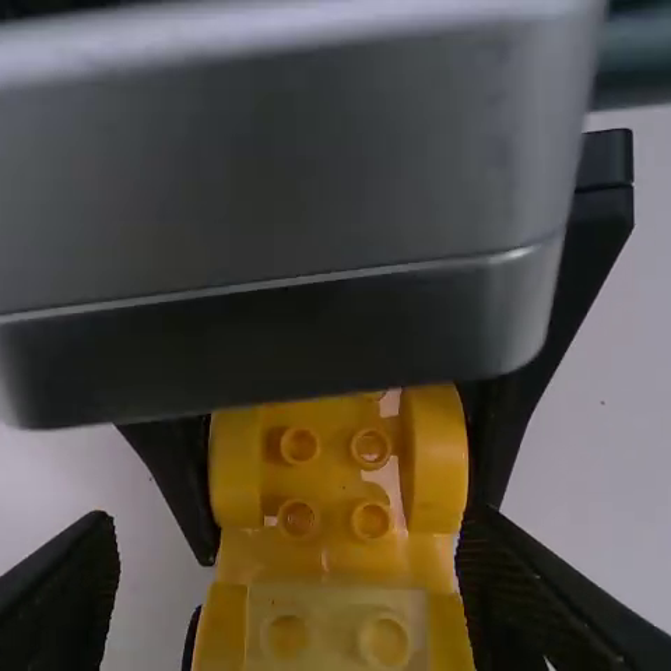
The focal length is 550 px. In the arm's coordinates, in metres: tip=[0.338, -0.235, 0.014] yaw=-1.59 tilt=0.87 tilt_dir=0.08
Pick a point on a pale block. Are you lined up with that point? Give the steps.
Pale block: at (337, 629)
Where the gripper would land if lowered straight down: (300, 545)
Error right in the picture ≈ 0.007 m
Error up in the picture ≈ -0.015 m
Picture right, in the arm's axes = (cos(yaw), sin(yaw)) = (cos(-1.59), sin(-1.59)) = (-0.019, -1.000)
Picture up, in the arm's axes = (-sin(yaw), cos(yaw)) = (1.000, -0.019)
Move = error right · picture right + error up · picture up = 0.007 · (-0.019, -1.000) + (-0.015) · (1.000, -0.019) = (-0.015, -0.007) m
Target = tip + move = (0.338, -0.235) + (-0.015, -0.007) = (0.323, -0.242) m
Length of the move = √((-0.015)² + (-0.007)²) = 0.017 m
Lined up (within 0.02 m)? 0.017 < 0.02, so yes
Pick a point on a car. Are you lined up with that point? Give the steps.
Car: at (332, 554)
Where the gripper would land if lowered straight down: (300, 545)
Error right in the picture ≈ 0.007 m
Error up in the picture ≈ -0.002 m
Picture right, in the arm's axes = (cos(yaw), sin(yaw)) = (cos(-1.59), sin(-1.59)) = (-0.019, -1.000)
Picture up, in the arm's axes = (-sin(yaw), cos(yaw)) = (1.000, -0.019)
Move = error right · picture right + error up · picture up = 0.007 · (-0.019, -1.000) + (-0.002) · (1.000, -0.019) = (-0.002, -0.007) m
Target = tip + move = (0.338, -0.235) + (-0.002, -0.007) = (0.336, -0.242) m
Length of the move = √((-0.002)² + (-0.007)²) = 0.007 m
Lined up (within 0.02 m)? 0.007 < 0.02, so yes
